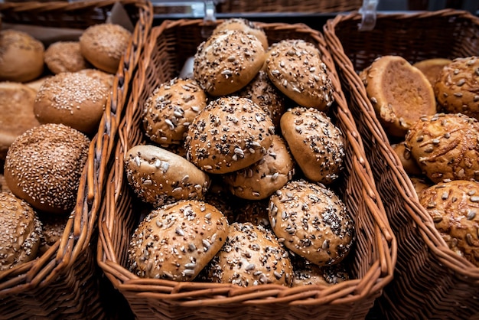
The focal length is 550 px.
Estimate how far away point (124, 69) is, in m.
0.656
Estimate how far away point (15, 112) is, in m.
0.694
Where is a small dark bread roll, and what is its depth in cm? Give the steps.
Pixel: (177, 240)
Edges: (129, 265), (225, 217)
Span in the image = sqrt((225 - 129)**2 + (265 - 217)**2) = 107 px
True span ~ 9.8 cm
Depth = focal length * true span / span in the image = 550 * 9.8 / 107 = 50.4 cm
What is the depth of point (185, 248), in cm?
49.5
